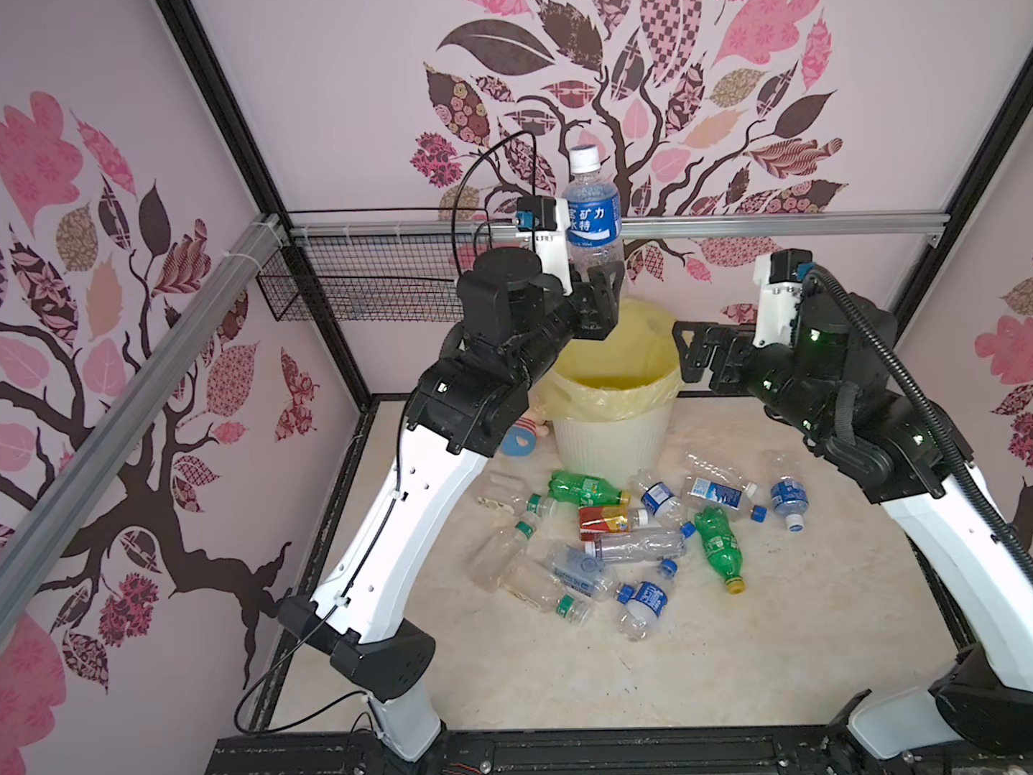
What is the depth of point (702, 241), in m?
1.00
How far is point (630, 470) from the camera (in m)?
1.03
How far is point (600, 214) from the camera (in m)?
0.54
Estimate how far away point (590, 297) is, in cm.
51.9
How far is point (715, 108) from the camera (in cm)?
81.7
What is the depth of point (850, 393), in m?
0.41
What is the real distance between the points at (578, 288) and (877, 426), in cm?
29.6
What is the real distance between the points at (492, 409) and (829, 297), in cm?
29.4
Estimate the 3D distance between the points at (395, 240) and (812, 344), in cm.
78.8
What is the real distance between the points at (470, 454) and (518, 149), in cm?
64.5
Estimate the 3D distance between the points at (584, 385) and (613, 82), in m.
0.46
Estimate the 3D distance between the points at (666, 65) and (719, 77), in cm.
8.2
